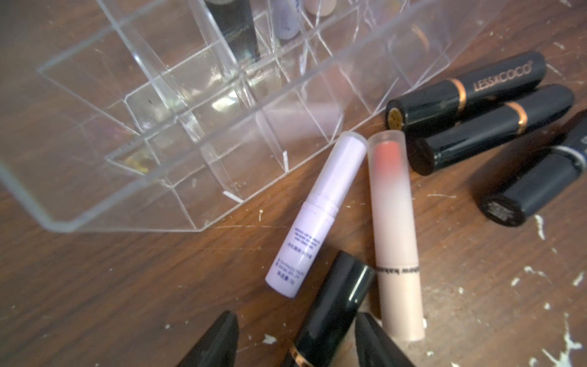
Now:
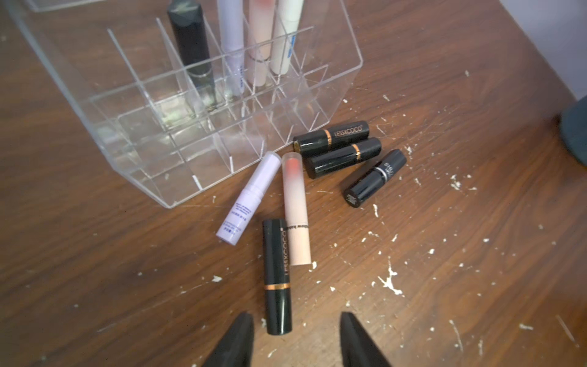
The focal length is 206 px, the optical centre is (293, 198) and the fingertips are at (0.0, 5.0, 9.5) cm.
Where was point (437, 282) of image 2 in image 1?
out of view
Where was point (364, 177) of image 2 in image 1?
[530, 167]
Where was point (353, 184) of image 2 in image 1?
[505, 182]
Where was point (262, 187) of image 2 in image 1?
[335, 198]
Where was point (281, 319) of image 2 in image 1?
out of view
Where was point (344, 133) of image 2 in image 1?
[493, 83]
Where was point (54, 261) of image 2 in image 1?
[70, 305]
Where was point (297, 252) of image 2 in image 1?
[400, 317]
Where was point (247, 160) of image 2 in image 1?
[309, 149]
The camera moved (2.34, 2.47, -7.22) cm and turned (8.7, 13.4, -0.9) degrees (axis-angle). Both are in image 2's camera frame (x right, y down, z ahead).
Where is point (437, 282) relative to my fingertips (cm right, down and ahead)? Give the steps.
Same point in image 1: out of view, so can't triangulate
Depth ≈ 20.8 cm
Right of the camera ≈ 14.5 cm
Down from the camera ≈ 7.8 cm
From the fingertips = (right, down, depth) − fingertips = (14.5, 7.8, 20.8) − (0.0, 5.0, 9.5) = (14.5, 2.8, 11.3) cm
Is that point where the fingertips would close? no
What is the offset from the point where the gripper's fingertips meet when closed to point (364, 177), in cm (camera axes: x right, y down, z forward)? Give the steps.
Same point in image 1: (530, 167)
Lens distortion: small
Without the rotation = (530, 167) rotated by (-8.7, -13.4, 0.9) degrees = (439, 204)
Disparity in x = 439 − 364 = 75 px
Pixels from centre = 439 − 293 = 146 px
Depth = (focal length × move right − pixels from centre × move ahead) ÷ disparity = (206 × 2.34 − 146 × (-7.22)) ÷ 75 = (482.04 − (-1054.12)) ÷ 75 = 1536.16 ÷ 75 = 20.5 cm
Right of the camera = (x − centre x) × depth ÷ focal length = (364 − 293) × 20.5 ÷ 206 = 7.1 cm
Down from the camera = (y − centre y) × depth ÷ focal length = (177 − 198) × 20.5 ÷ 206 = -2.1 cm
From the fingertips = (right, down, depth) − fingertips = (7.1, -2.1, 20.5) − (0.0, 5.0, 9.5) = (7.1, -7.1, 11.0) cm
Is that point where the fingertips would close? no
